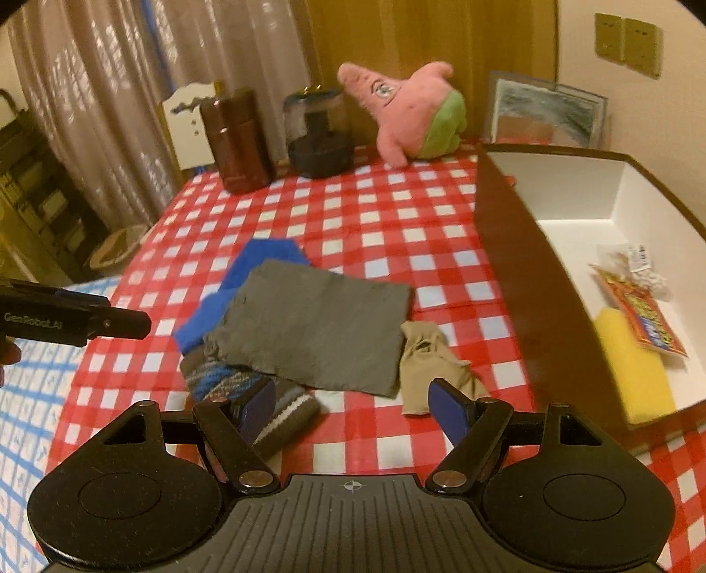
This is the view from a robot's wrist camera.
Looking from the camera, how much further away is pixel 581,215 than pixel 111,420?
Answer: Roughly 10.2 cm.
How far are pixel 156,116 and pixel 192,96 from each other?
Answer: Roughly 29.5 cm.
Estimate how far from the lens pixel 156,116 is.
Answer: Roughly 119.8 cm.
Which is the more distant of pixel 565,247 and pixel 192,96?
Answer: Pixel 192,96.
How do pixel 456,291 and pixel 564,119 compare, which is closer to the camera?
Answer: Pixel 456,291.
